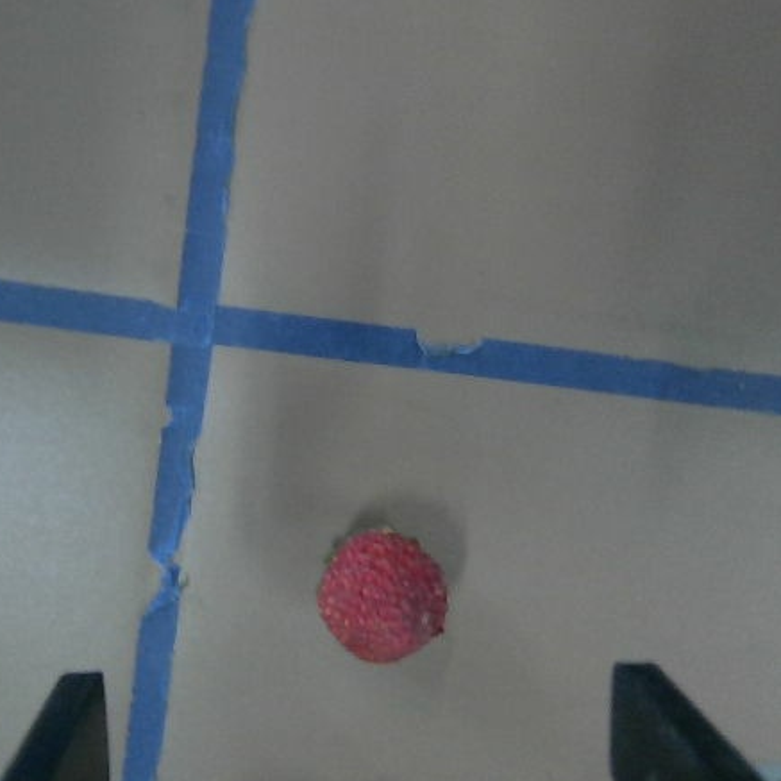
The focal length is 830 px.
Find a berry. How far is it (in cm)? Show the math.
Location: (381, 596)
Opposite edges: (345, 542), (419, 648)
Span in the image = √((419 - 345)² + (648 - 542)²) = 129 px
Actual span ≈ 2.9 cm
Depth = focal length × actual span / span in the image = 830 × 2.9 / 129 = 18.7 cm
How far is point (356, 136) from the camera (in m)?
0.191
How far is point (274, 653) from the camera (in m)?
0.219
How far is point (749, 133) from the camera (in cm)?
19.3
